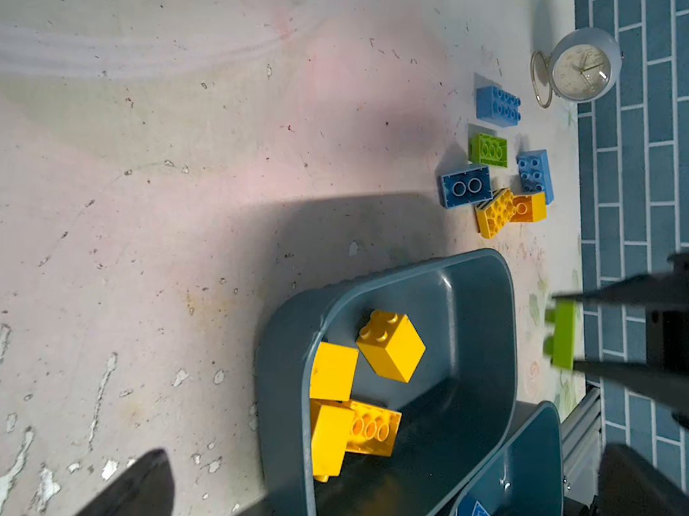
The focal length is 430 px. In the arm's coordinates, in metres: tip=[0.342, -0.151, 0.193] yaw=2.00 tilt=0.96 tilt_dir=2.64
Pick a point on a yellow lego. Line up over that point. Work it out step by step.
Yellow lego: pixel (389, 341)
Going straight down, the gripper lands at: (99, 337)
Offset right in the image ≈ 0.177 m
Offset up in the image ≈ -0.028 m
Image right, in the arm's axes = (cos(yaw), sin(yaw)) = (cos(2.00), sin(2.00)) = (-0.416, 0.909)
Image up, in the arm's axes = (-sin(yaw), cos(yaw)) = (-0.909, -0.416)
Move = offset right × image right + offset up × image up = 0.177 × (-0.416, 0.909) + (-0.028) × (-0.909, -0.416) = (-0.048, 0.173) m
Goal = tip + move = (0.342, -0.151) + (-0.048, 0.173) = (0.294, 0.022) m
Length of the move = √((-0.048)² + 0.173²) = 0.180 m
Already lined up (within 0.02 m)? 0.180 ≥ 0.02, so no
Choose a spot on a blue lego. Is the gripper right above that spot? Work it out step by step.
Blue lego: pixel (498, 106)
Going straight down, the gripper lands at: (99, 337)
Offset right in the image ≈ 0.369 m
Offset up in the image ≈ 0.176 m
Image right, in the arm's axes = (cos(yaw), sin(yaw)) = (cos(2.00), sin(2.00)) = (-0.416, 0.909)
Image up, in the arm's axes = (-sin(yaw), cos(yaw)) = (-0.909, -0.416)
Move = offset right × image right + offset up × image up = 0.369 × (-0.416, 0.909) + 0.176 × (-0.909, -0.416) = (-0.313, 0.262) m
Goal = tip + move = (0.342, -0.151) + (-0.313, 0.262) = (0.029, 0.111) m
Length of the move = √((-0.313)² + 0.262²) = 0.408 m
Lined up (within 0.02 m)? 0.408 ≥ 0.02, so no
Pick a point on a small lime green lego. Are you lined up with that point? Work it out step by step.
Small lime green lego: pixel (489, 149)
Going straight down, the gripper lands at: (99, 337)
Offset right in the image ≈ 0.367 m
Offset up in the image ≈ 0.132 m
Image right, in the arm's axes = (cos(yaw), sin(yaw)) = (cos(2.00), sin(2.00)) = (-0.416, 0.909)
Image up, in the arm's axes = (-sin(yaw), cos(yaw)) = (-0.909, -0.416)
Move = offset right × image right + offset up × image up = 0.367 × (-0.416, 0.909) + 0.132 × (-0.909, -0.416) = (-0.273, 0.279) m
Goal = tip + move = (0.342, -0.151) + (-0.273, 0.279) = (0.069, 0.128) m
Length of the move = √((-0.273)² + 0.279²) = 0.390 m
Lined up (within 0.02 m)? 0.390 ≥ 0.02, so no
